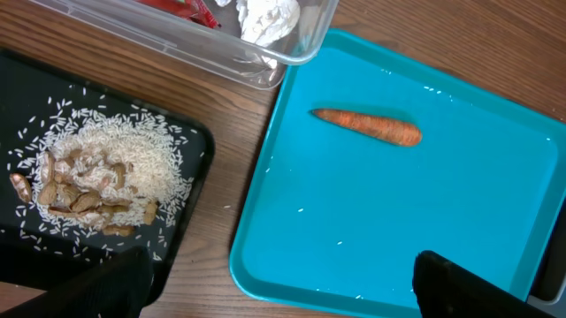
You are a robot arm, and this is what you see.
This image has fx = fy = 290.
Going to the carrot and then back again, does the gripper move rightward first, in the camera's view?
yes
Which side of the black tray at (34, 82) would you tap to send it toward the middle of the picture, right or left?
left
